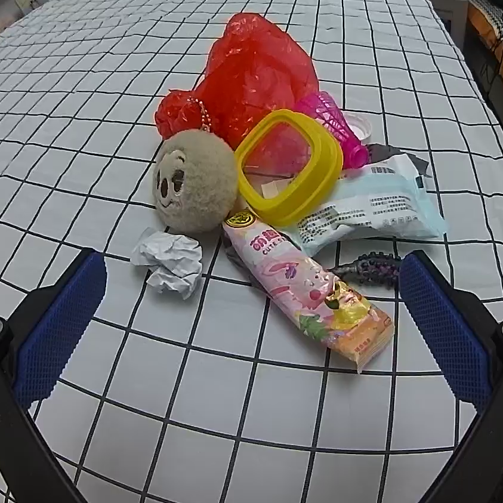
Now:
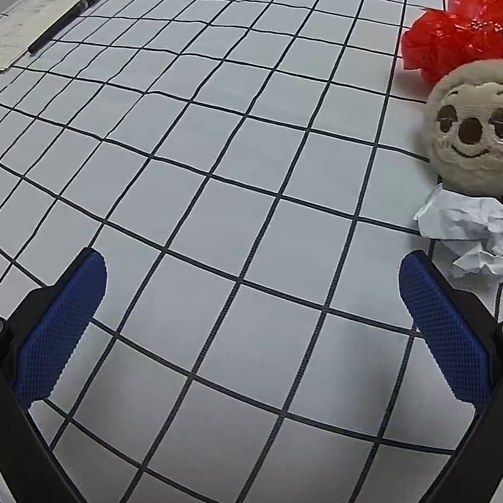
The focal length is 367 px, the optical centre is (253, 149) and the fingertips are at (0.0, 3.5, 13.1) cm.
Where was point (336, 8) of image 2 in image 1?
[140, 88]
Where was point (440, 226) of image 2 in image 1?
[137, 257]
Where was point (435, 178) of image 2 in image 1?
[162, 223]
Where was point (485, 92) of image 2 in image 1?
[172, 158]
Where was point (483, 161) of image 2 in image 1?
[170, 209]
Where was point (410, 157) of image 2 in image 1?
[149, 208]
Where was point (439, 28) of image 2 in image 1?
[167, 107]
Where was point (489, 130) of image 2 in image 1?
[171, 186]
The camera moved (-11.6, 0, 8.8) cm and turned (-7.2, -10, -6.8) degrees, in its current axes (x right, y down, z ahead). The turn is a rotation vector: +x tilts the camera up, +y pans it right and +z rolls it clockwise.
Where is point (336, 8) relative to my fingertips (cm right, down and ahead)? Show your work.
In image 1: (140, 88)
Lens distortion: too large to triangulate
Depth ~ 30.0 cm
Right of the camera ~ 7.3 cm
Down from the camera ~ -12.4 cm
From the fingertips = (right, down, depth) - fingertips = (7.3, -12.4, 30.0) - (0.0, 3.5, 13.1) = (7.3, -15.9, 16.9) cm
Between the fingers? no
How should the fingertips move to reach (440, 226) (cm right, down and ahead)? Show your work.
In image 1: (137, 257)
Lens distortion: too large to triangulate
Depth ~ 13.6 cm
Right of the camera ~ 7.8 cm
Down from the camera ~ 3.2 cm
From the fingertips = (right, down, depth) - fingertips = (7.8, 3.2, 13.6) - (0.0, 3.5, 13.1) = (7.8, -0.3, 0.5) cm
Between the fingers? no
